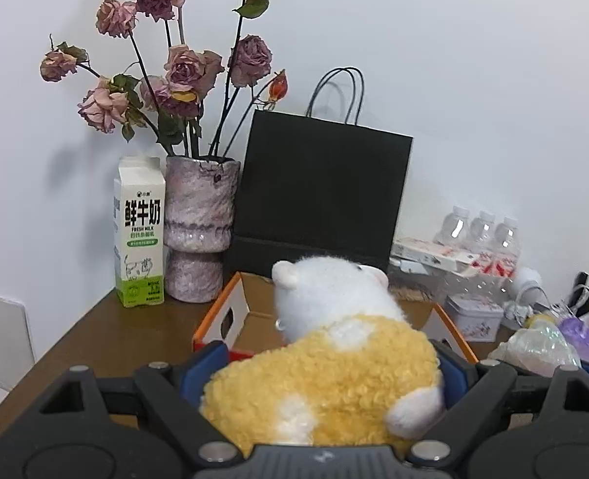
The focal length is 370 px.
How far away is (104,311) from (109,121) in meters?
0.285

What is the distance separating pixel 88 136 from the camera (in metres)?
0.642

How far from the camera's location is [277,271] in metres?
0.170

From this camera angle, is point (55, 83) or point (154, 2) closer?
point (154, 2)

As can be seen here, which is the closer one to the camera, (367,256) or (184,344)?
(184,344)

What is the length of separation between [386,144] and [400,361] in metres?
0.475

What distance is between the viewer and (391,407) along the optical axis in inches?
3.76

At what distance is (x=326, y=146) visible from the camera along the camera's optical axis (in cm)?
54.2

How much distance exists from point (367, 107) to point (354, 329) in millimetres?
589

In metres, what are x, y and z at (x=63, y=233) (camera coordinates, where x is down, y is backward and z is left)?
(-0.019, -0.688, 0.511)

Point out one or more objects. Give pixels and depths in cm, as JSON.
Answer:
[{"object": "open red cardboard box", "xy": [250, 316], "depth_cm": 57.2}, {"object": "black paper bag", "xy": [323, 194], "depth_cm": 55.7}, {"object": "milk carton", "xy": [140, 233], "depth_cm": 52.5}]

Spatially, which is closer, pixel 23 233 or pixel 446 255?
pixel 446 255

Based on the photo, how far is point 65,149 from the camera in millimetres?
647

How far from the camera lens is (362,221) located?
1.841 feet

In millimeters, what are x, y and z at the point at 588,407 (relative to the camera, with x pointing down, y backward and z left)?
(44, -65, -77)

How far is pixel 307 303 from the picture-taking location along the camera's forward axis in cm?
15.2

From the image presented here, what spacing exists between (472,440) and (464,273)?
0.532 metres

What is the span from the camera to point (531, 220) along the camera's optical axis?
67.2 cm
